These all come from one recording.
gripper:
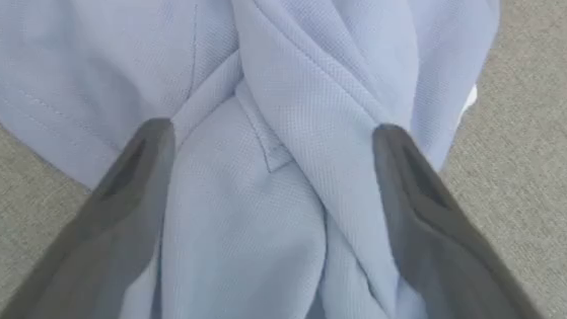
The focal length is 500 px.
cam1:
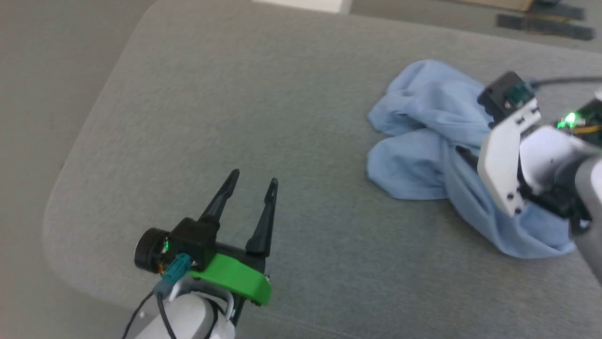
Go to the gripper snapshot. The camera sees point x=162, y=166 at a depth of 9.7 centimetres.
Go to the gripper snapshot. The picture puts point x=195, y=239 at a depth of 14.9 centimetres.
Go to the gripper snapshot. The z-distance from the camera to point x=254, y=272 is 15.3 centimetres.
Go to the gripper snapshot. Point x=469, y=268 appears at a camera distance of 7.8 centimetres.
